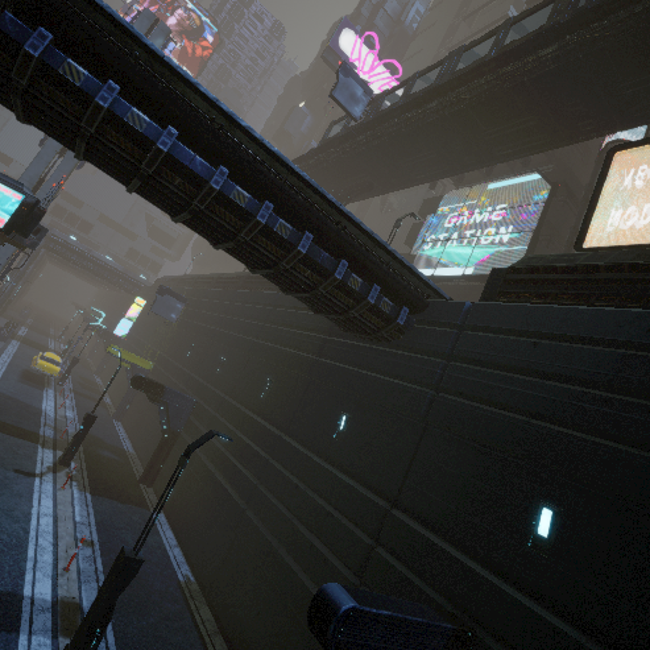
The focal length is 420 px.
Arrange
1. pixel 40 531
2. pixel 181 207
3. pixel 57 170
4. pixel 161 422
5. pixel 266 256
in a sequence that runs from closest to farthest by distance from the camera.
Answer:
pixel 181 207 → pixel 266 256 → pixel 40 531 → pixel 161 422 → pixel 57 170

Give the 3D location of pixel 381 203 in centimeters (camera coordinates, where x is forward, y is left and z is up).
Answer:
(5129, -685, 1501)

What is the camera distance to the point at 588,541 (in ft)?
25.8

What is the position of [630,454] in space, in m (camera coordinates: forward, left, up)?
(7.78, -5.40, -2.26)

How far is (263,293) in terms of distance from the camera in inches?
936

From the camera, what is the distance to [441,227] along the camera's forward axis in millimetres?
31893

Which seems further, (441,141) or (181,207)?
(441,141)

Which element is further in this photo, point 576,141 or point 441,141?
point 441,141

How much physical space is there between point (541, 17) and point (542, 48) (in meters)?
26.7

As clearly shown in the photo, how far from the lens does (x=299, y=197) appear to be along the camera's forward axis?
34.5 ft

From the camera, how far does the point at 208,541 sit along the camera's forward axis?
16.5 metres

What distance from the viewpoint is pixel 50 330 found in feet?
222

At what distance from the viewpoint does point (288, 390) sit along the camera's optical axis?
17.4m

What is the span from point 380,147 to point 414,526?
72.1 ft

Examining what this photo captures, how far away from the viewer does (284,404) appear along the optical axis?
17.2 meters

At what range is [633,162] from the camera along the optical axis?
33695 mm

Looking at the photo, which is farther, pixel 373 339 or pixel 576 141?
pixel 576 141

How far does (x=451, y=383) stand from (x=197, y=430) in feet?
48.2

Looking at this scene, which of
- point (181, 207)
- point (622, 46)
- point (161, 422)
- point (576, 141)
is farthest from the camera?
point (161, 422)

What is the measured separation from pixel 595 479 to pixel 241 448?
42.2ft

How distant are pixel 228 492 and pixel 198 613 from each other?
12.9ft

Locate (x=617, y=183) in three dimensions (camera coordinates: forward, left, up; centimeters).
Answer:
(1387, -956, 466)

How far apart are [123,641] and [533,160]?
111 feet
